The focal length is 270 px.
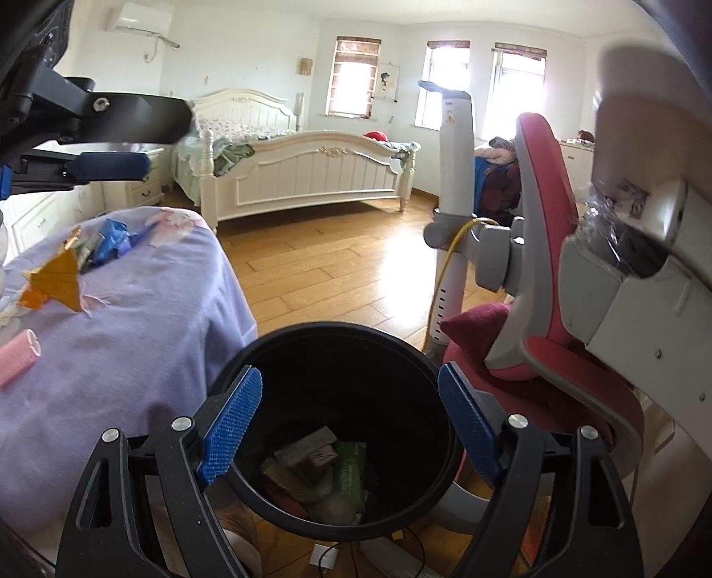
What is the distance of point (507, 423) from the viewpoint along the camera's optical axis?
65 mm

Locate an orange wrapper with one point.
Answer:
(55,278)

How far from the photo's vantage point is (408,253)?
1.693 m

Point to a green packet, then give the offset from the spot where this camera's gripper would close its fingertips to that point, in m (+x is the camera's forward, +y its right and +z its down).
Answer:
(349, 467), offset (0.286, -0.001, 0.264)

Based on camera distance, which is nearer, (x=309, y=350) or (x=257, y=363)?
(x=257, y=363)

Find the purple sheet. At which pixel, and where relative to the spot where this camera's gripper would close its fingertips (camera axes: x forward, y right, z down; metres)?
(133, 320), offset (0.039, -0.173, -0.018)

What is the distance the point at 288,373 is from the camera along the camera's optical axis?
0.364 meters

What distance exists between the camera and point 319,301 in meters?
1.150

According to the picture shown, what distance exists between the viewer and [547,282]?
8.88 inches

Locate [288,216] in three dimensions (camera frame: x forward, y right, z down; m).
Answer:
(2.019, -0.468, -0.620)

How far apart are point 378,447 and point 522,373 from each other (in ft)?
0.894

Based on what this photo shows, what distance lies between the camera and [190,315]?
18.7 cm

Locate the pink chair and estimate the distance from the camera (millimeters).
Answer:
(547, 266), 221 millimeters

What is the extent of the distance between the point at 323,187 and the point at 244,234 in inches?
25.90

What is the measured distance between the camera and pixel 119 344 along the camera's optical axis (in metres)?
0.144

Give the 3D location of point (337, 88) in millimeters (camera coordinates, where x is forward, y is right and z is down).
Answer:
(3107, -162, -2993)

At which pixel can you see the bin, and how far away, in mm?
(338,422), 465 mm

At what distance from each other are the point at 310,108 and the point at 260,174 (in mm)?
2640

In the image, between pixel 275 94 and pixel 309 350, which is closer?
pixel 309 350

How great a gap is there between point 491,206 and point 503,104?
1437 mm

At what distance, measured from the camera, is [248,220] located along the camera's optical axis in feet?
6.143

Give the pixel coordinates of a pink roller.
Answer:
[18,353]

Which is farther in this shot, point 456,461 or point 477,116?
point 477,116
